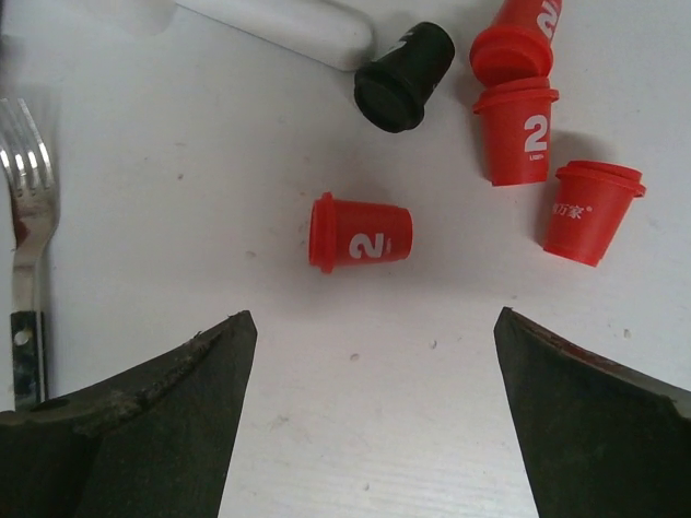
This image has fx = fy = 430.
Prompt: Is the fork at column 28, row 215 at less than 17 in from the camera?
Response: yes

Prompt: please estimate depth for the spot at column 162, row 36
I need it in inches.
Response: 8.5 in

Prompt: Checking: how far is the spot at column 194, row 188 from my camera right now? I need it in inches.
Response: 8.4 in

